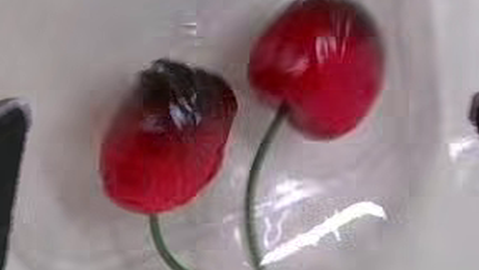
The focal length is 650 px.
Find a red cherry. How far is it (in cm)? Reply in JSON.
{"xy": [316, 64], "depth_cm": 13.7}
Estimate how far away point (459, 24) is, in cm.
16.3
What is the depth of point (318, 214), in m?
0.158
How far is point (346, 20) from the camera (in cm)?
14.0
